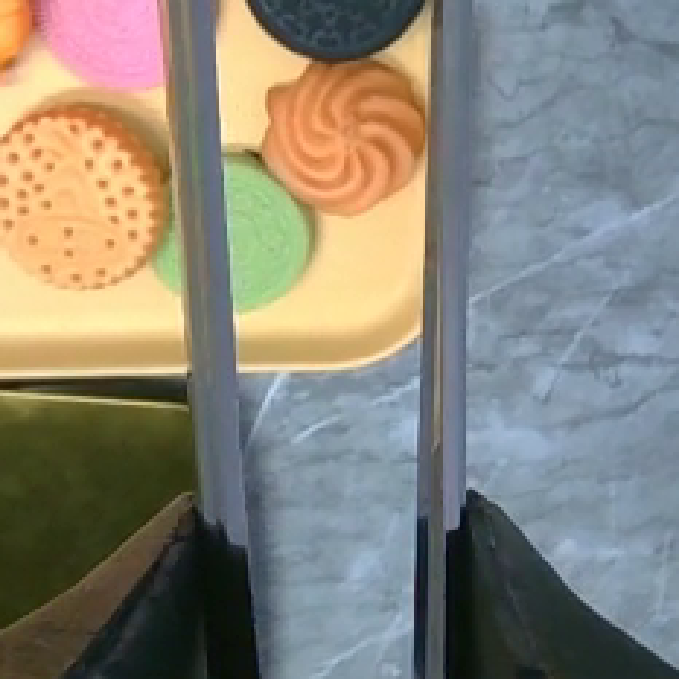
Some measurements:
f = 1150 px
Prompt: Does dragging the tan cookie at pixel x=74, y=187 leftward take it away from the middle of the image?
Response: yes

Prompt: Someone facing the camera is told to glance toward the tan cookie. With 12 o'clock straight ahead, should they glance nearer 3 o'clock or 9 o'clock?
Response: 3 o'clock

